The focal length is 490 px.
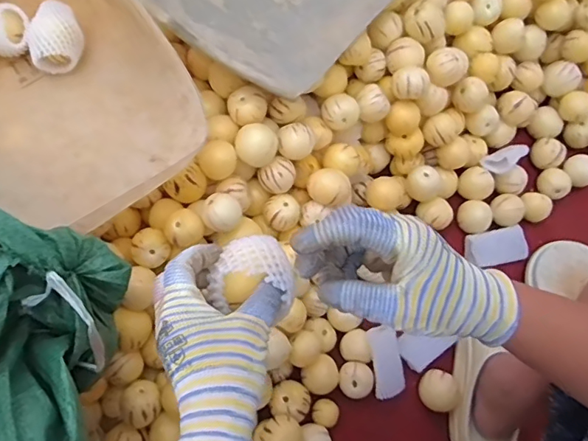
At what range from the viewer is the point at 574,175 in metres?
0.928

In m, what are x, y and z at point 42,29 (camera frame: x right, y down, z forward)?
(-0.341, -0.259, 0.664)

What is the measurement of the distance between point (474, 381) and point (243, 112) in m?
0.550

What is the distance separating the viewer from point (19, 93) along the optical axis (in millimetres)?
716

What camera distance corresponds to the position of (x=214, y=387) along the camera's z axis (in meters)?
0.320

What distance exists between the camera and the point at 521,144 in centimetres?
93.2

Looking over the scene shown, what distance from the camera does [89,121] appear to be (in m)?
0.687

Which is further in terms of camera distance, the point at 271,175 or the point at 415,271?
the point at 271,175

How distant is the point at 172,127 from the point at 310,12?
0.293 metres

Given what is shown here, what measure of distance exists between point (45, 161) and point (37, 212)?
0.263 ft

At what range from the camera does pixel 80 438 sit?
1.378 ft

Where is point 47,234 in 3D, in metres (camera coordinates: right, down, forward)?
(-0.230, 0.013, 0.457)

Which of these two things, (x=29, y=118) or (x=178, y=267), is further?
(x=29, y=118)

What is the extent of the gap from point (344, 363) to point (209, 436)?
1.692 feet

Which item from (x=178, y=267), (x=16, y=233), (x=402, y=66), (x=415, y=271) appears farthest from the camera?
(x=402, y=66)

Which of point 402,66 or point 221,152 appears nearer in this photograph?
point 221,152

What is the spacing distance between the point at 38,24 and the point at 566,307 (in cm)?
71.0

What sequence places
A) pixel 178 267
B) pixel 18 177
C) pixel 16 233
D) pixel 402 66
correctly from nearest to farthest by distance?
pixel 178 267 → pixel 16 233 → pixel 18 177 → pixel 402 66

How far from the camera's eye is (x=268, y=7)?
774mm

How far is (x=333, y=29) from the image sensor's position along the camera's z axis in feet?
2.442

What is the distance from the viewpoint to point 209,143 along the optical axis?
0.705 m

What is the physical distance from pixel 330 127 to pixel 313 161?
60mm

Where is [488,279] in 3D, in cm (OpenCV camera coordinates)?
(13.9, 4.2, 35.2)
